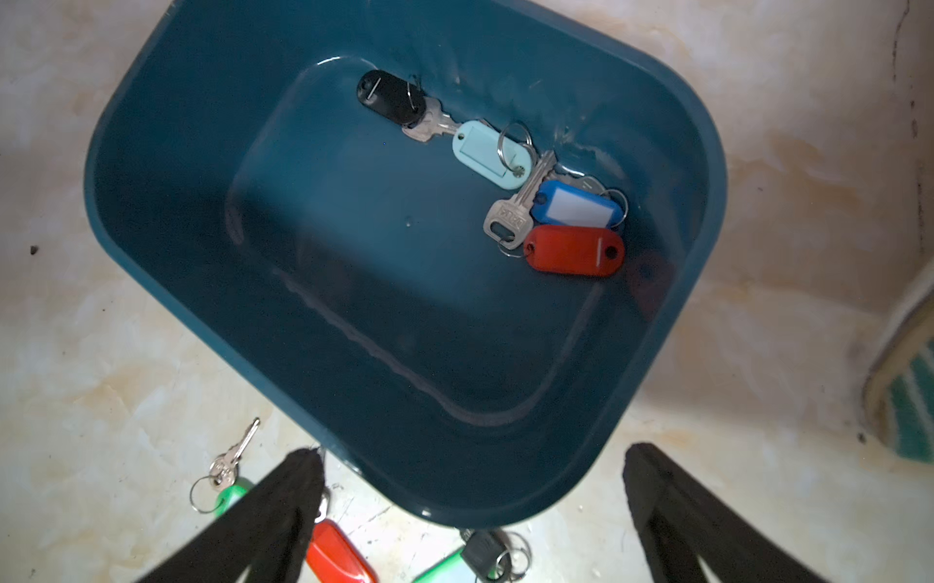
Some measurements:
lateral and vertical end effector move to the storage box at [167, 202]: left 164 mm / up 48 mm
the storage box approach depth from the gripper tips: 111 mm
